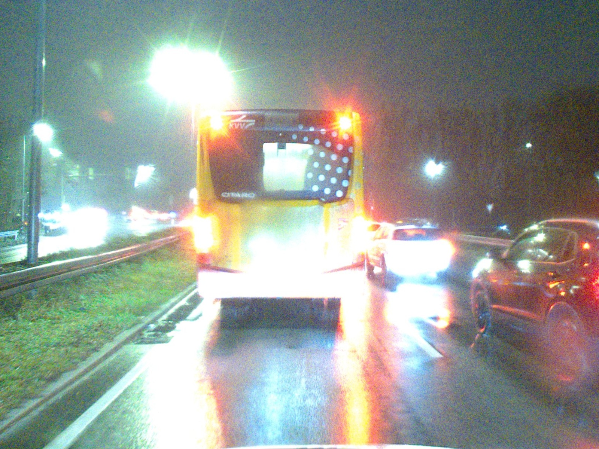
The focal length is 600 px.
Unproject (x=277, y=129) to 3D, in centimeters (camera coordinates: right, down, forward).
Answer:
(-32, -131, 876)

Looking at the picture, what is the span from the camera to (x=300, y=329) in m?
8.71

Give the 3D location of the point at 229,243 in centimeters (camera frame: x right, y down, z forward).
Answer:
(-101, 26, 874)

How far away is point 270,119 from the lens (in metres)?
8.78

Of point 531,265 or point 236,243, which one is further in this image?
point 236,243

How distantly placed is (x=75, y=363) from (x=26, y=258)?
4.67m

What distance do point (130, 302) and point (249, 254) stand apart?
2713 millimetres

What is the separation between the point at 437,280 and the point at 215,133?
8563 millimetres

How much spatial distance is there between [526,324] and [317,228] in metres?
3.18

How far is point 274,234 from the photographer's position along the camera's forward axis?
8.75 meters

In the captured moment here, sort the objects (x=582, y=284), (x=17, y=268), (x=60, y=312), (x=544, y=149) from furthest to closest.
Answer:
(x=544, y=149)
(x=60, y=312)
(x=17, y=268)
(x=582, y=284)

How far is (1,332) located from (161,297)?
169 inches

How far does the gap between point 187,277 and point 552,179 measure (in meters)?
33.0

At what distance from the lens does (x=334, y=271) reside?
8.81 m

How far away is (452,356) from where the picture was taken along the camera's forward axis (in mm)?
6964

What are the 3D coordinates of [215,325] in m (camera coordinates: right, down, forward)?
(-1.24, 1.41, 8.92)

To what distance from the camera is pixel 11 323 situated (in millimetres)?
7497

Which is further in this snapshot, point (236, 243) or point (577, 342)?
point (236, 243)

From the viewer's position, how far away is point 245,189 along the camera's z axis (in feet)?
28.5

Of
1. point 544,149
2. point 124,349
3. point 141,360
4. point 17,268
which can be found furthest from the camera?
point 544,149

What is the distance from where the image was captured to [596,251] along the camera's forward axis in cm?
565

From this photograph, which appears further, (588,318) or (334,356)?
(334,356)

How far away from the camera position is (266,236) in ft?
28.7
